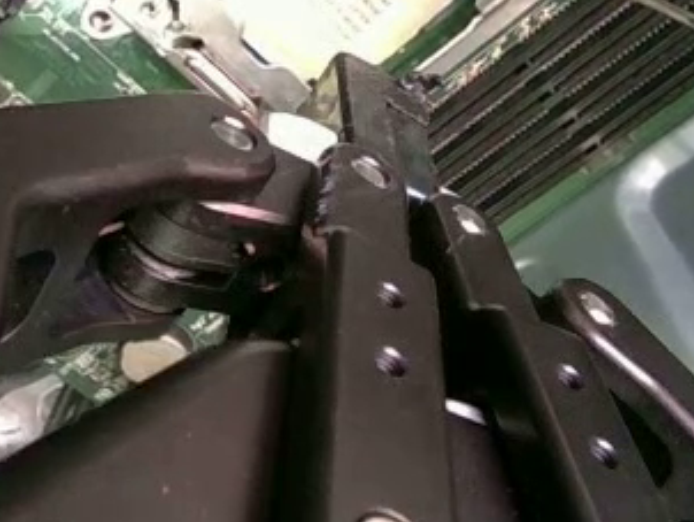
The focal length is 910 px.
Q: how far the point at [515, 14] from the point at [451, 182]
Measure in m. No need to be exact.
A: Approximately 0.05m.
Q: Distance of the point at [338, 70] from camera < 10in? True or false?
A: True
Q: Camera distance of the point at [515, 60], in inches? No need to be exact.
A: It's about 8in away.
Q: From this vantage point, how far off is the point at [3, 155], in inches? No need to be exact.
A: Maybe 3in.
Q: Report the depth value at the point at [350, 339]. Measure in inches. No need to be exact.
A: Maybe 3in.
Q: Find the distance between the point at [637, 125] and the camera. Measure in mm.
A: That's 229mm.
